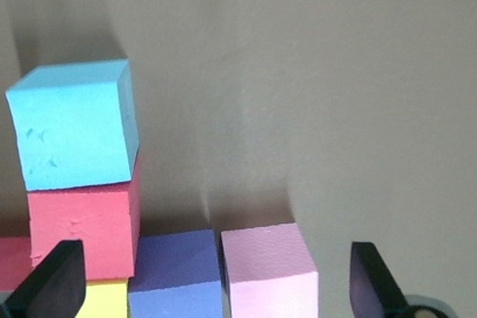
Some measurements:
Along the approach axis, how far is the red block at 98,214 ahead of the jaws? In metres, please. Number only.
0.101
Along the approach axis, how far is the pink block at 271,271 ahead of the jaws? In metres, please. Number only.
0.136
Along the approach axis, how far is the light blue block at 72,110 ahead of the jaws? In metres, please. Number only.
0.086
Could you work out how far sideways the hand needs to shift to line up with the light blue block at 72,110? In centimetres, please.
left: 8.4
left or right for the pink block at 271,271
right
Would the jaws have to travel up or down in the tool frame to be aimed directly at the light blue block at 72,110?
up
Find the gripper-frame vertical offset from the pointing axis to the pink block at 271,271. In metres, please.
down: 0.069
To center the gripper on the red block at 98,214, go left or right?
left
